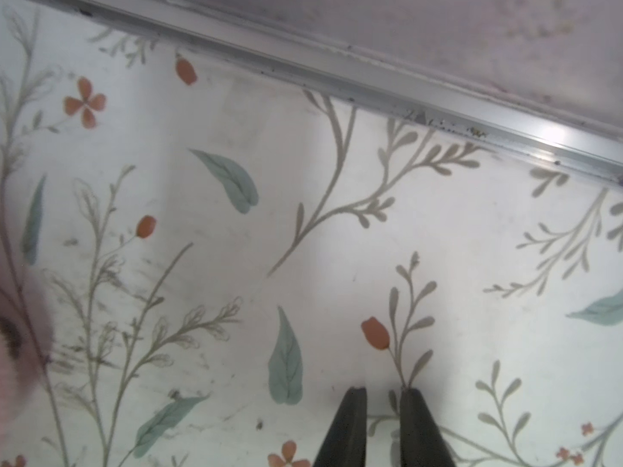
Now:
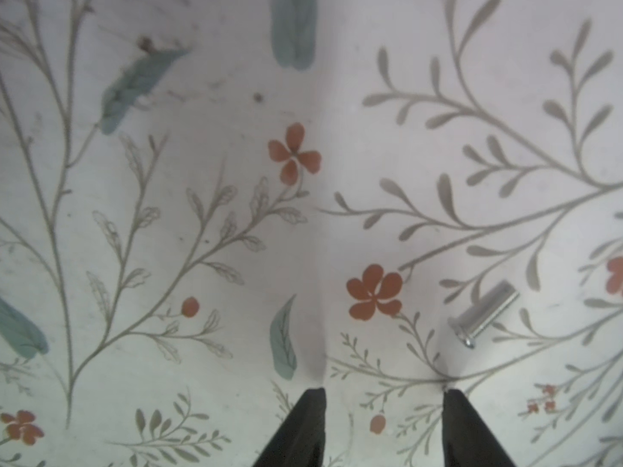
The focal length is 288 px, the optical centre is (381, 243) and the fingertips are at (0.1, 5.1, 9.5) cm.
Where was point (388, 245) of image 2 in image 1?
out of view
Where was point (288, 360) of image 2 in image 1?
out of view
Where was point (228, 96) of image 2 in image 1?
[235, 426]
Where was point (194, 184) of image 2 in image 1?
out of view
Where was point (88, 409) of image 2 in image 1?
out of view
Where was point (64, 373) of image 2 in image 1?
out of view
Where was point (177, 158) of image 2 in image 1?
out of view
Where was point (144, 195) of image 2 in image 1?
out of view
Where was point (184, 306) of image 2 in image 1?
out of view
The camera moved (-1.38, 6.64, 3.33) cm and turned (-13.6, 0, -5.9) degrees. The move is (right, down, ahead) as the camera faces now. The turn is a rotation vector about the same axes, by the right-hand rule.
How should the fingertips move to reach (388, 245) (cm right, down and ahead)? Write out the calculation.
In image 1: out of view, so can't triangulate
Depth by eye ≈ 8.8 cm
Right of the camera = (x − centre x) × depth ÷ focal length = (388 − 381) × 8.8 ÷ 288 = 0.2 cm
Down from the camera = (y − centre y) × depth ÷ focal length = (245 − 243) × 8.8 ÷ 288 = 0.1 cm
From the fingertips = (right, down, depth) − fingertips = (0.2, 0.1, 8.8) − (0.1, 5.1, 9.5) = (0.1, -5.0, -0.7) cm
Between the fingers? no
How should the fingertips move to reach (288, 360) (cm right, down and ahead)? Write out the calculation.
In image 1: out of view, so can't triangulate
Depth by eye ≈ 10.3 cm
Right of the camera ≈ -3.3 cm
Down from the camera ≈ 3.9 cm
From the fingertips = (right, down, depth) − fingertips = (-3.3, 3.9, 10.3) − (0.1, 5.1, 9.5) = (-3.4, -1.2, 0.8) cm
Between the fingers? maybe
